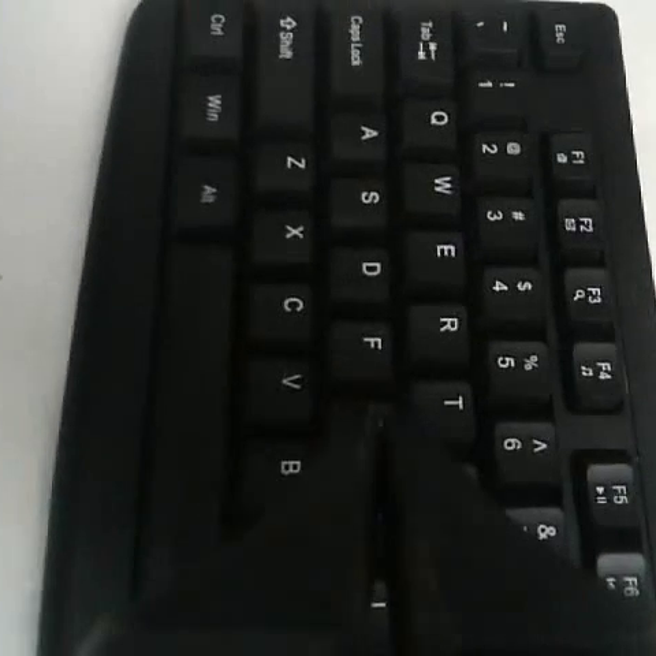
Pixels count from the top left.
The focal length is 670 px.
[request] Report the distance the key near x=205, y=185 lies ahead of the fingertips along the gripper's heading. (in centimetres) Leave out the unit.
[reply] 6.8
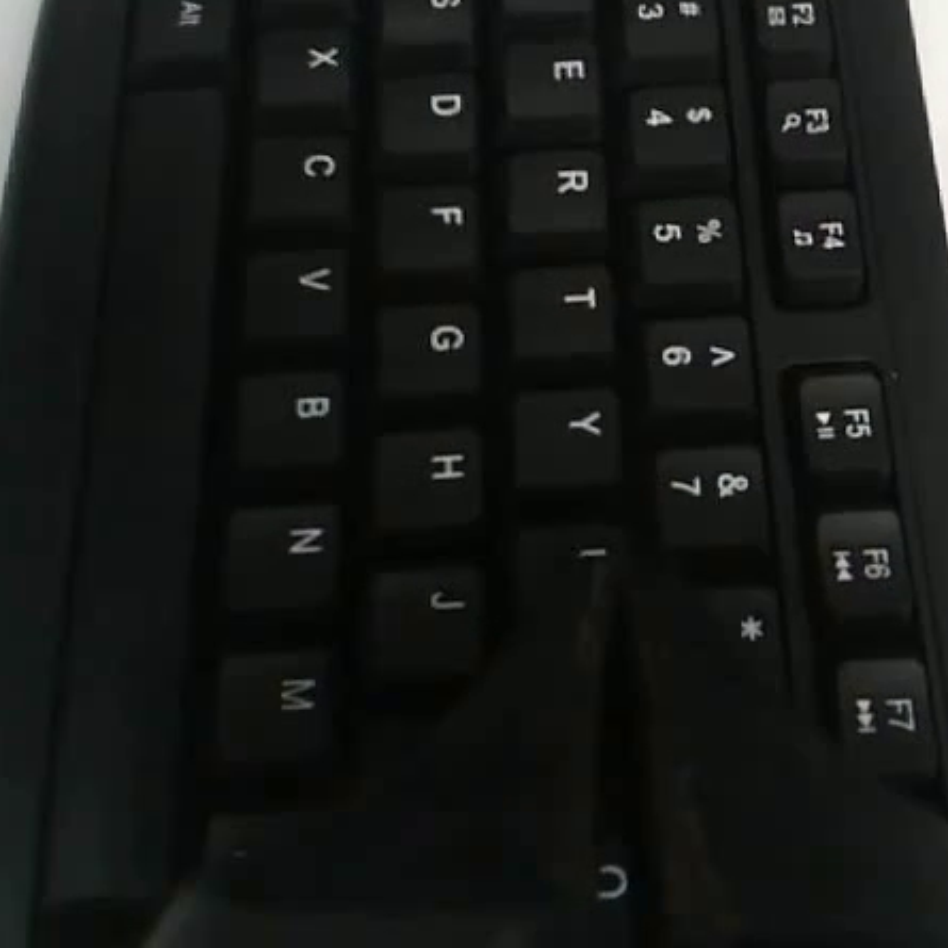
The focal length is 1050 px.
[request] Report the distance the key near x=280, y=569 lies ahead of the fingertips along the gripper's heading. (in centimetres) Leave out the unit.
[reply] 2.1
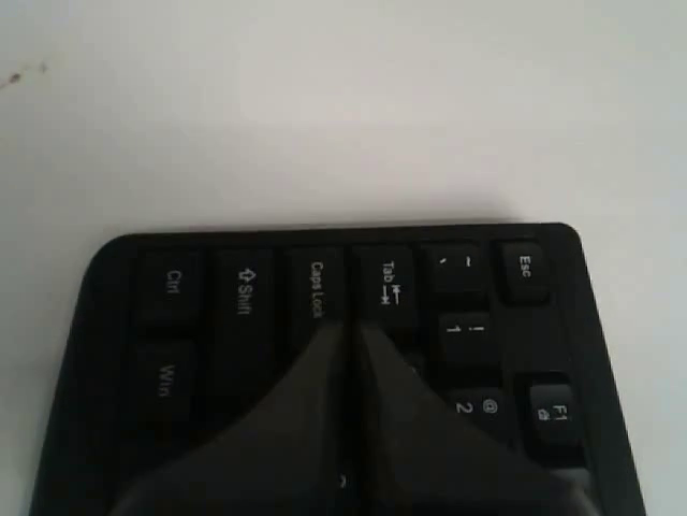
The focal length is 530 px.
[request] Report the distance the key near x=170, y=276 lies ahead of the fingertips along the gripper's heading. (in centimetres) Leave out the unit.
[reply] 2.6
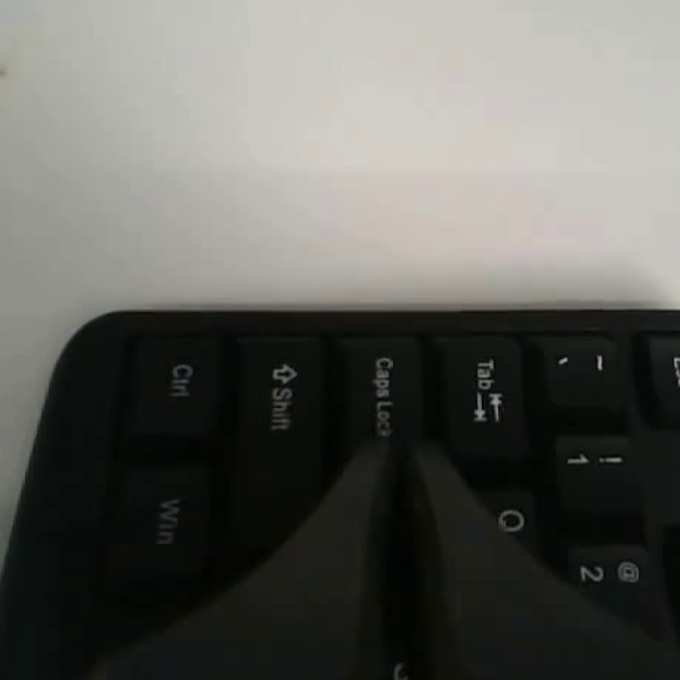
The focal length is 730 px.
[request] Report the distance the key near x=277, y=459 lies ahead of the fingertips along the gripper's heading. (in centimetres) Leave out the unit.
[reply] 1.2
